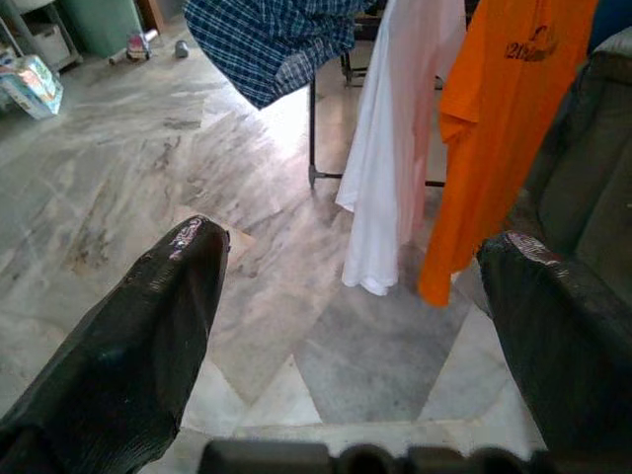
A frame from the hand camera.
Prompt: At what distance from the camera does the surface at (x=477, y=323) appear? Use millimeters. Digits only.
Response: 937

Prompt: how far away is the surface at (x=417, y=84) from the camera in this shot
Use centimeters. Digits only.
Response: 64.6

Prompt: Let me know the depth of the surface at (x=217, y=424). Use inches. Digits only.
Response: 32.3

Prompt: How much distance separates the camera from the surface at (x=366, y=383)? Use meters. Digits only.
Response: 0.857

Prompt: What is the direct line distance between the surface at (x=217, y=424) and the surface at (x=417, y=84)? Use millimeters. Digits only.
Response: 744

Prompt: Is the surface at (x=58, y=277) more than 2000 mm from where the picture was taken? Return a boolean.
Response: false

